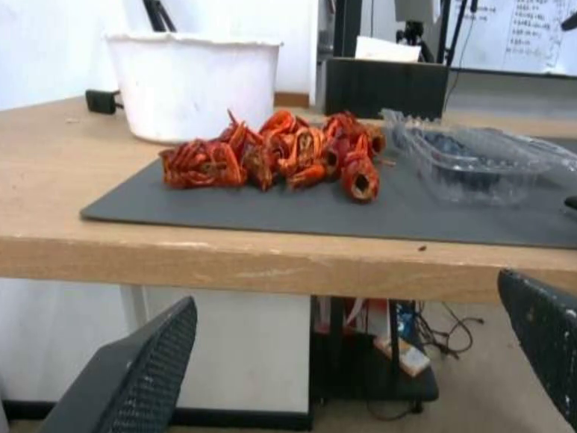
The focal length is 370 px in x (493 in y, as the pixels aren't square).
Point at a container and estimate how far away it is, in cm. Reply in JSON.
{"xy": [181, 80], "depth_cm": 40.0}
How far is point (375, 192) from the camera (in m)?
0.290
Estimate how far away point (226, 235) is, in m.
0.238
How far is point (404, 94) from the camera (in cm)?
68.5
